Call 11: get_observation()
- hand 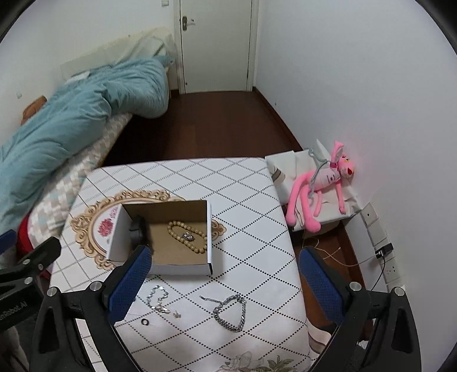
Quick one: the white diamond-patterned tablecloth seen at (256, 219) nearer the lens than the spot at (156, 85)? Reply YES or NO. YES
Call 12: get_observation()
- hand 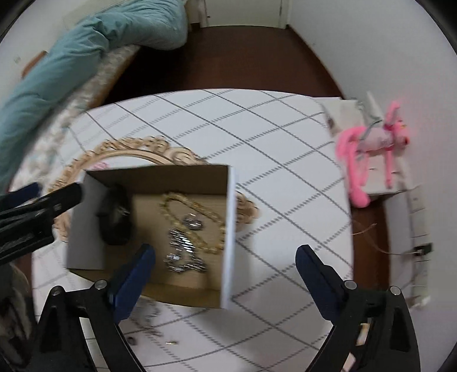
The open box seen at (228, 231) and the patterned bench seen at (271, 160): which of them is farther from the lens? the patterned bench
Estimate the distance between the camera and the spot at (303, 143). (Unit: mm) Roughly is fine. about 248 mm
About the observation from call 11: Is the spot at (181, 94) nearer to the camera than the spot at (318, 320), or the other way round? the spot at (318, 320)
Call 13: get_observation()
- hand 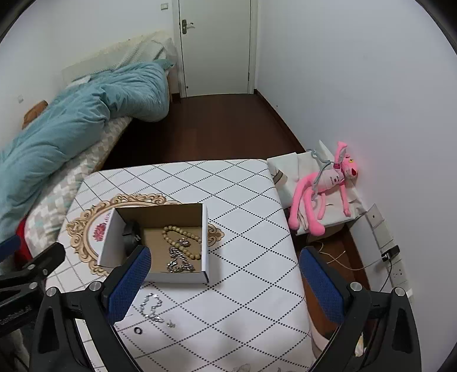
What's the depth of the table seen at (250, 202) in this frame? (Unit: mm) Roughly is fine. about 395 mm
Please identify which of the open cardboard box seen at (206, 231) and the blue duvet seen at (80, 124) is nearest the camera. the open cardboard box
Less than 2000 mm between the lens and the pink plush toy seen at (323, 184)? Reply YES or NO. YES
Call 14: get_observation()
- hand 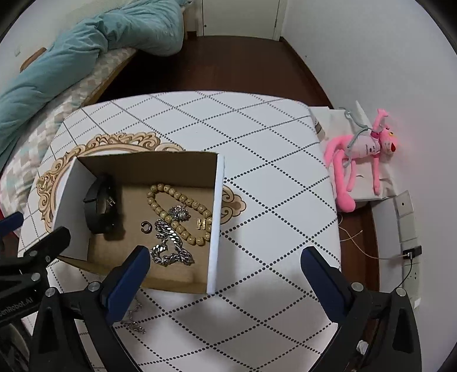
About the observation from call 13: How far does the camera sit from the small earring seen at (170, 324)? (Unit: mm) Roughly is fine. about 218 mm
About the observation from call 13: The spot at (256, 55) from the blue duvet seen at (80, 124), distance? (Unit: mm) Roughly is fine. about 2059 mm
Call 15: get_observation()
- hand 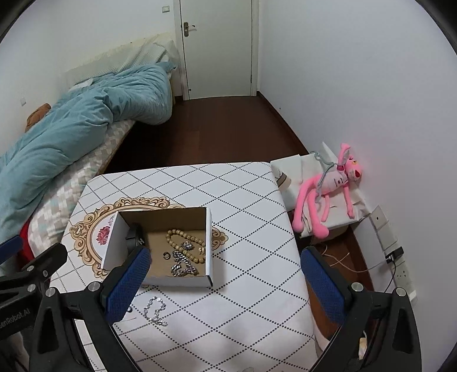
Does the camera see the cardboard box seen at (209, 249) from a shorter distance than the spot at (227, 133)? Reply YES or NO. YES
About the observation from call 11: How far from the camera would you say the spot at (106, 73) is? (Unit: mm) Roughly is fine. about 1175 mm
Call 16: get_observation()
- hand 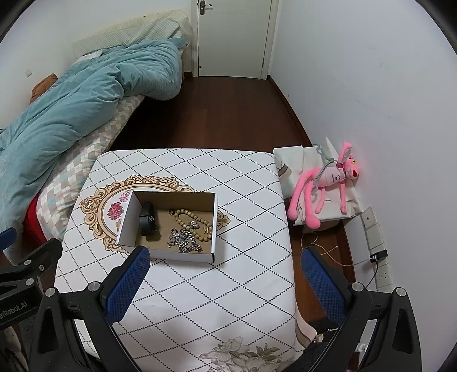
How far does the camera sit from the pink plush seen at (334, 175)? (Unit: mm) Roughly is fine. about 721 mm
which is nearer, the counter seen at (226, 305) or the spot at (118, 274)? the spot at (118, 274)
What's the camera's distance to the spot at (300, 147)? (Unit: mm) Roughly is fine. about 882 mm
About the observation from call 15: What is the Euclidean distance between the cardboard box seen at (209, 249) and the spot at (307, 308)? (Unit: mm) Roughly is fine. about 199 mm
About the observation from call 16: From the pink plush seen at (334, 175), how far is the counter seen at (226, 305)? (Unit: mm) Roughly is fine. about 704 mm
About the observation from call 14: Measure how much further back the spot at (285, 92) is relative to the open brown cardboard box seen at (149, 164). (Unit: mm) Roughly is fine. about 867 mm
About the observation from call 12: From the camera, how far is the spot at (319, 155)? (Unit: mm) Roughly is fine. about 240 mm
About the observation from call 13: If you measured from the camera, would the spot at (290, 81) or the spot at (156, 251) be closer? the spot at (156, 251)
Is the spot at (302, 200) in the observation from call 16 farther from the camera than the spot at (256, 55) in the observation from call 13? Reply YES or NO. NO
